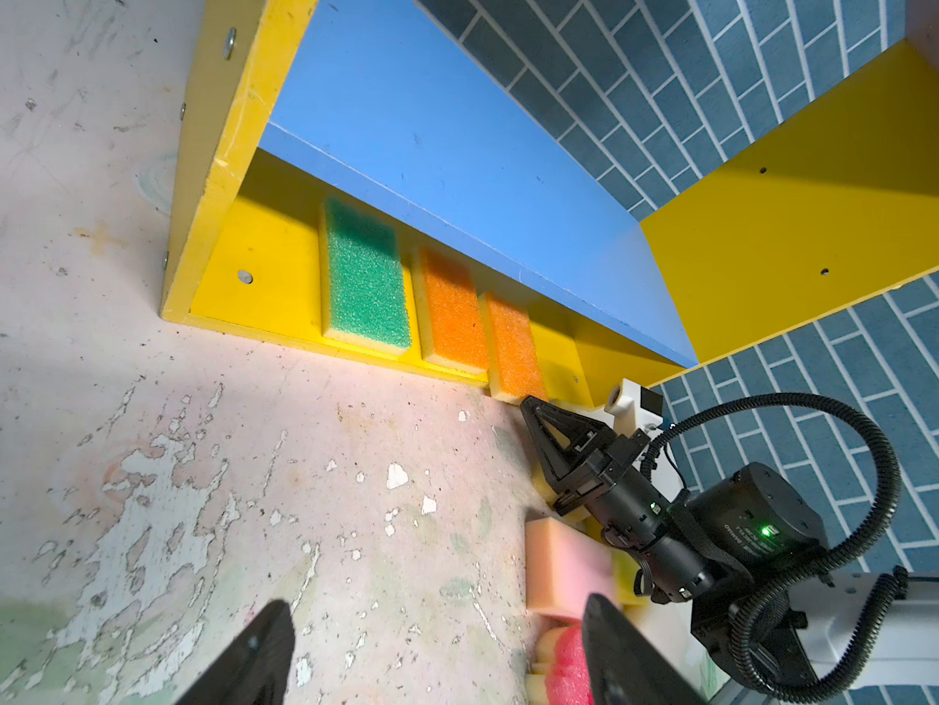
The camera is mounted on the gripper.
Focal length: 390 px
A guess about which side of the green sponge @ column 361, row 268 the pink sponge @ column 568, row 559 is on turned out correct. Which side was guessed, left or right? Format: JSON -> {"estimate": "right"}
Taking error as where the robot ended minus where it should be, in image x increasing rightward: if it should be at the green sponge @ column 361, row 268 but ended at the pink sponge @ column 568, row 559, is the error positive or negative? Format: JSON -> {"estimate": "positive"}
